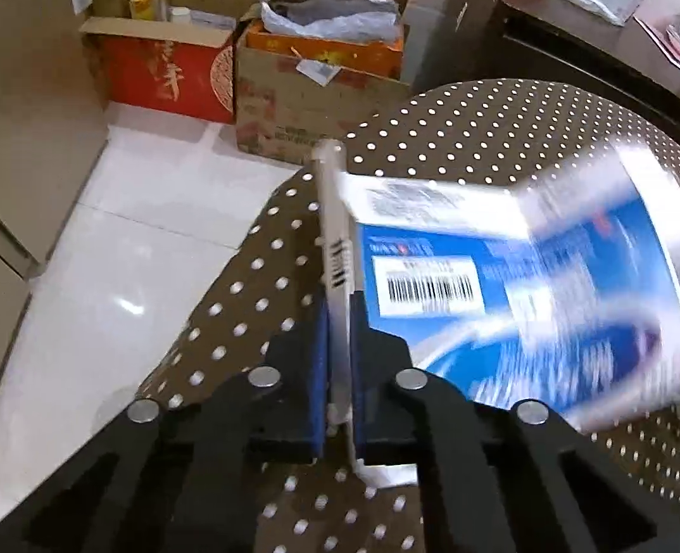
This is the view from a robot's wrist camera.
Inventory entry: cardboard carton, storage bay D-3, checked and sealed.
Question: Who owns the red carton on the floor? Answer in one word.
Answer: Unknown

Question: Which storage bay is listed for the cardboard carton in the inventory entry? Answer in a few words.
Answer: Storage bay D-3

Question: Is the spot at pixel (473, 311) nearer the camera than the spot at pixel (671, 155) is?
Answer: yep

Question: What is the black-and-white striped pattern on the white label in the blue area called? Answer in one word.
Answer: Barcode

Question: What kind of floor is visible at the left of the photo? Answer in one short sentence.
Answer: The floor is made of shiny, pale tiles.

Question: What's the depth of the round polka-dot table at (494, 119) in this frame? (in centimetres) Number only.
Answer: 21.1

